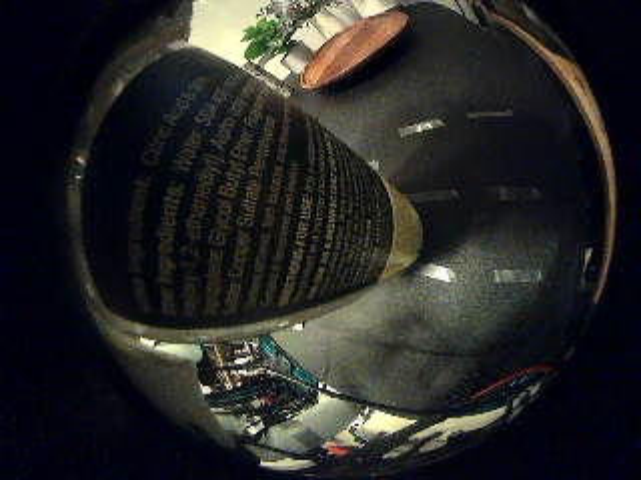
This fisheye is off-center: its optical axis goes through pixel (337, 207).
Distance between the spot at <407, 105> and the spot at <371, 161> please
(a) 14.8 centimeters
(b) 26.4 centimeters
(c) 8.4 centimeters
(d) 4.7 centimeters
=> c
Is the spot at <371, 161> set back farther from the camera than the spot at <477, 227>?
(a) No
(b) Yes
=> b
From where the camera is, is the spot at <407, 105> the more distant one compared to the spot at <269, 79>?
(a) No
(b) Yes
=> a
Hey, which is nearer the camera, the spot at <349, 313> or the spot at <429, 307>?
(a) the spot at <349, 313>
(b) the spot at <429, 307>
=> b
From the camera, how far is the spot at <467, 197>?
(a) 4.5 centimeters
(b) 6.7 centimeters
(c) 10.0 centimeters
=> c
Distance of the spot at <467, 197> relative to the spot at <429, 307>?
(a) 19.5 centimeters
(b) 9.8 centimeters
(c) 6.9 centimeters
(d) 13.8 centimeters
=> b
